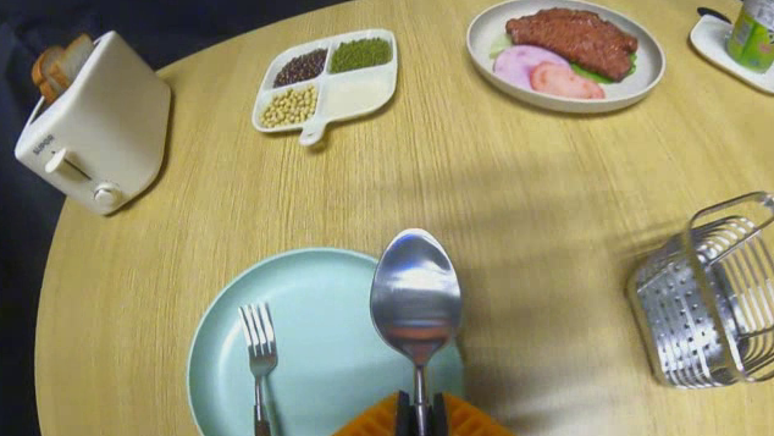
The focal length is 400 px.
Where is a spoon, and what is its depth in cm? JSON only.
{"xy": [415, 291], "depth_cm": 17.0}
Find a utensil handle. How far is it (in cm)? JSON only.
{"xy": [263, 425], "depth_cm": 23.1}
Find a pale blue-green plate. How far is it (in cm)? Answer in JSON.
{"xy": [339, 370], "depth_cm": 26.7}
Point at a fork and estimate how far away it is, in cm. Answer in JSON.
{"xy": [252, 313], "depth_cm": 29.2}
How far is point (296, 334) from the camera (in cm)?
28.5
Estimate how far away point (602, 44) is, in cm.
33.6
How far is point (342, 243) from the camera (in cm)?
32.3
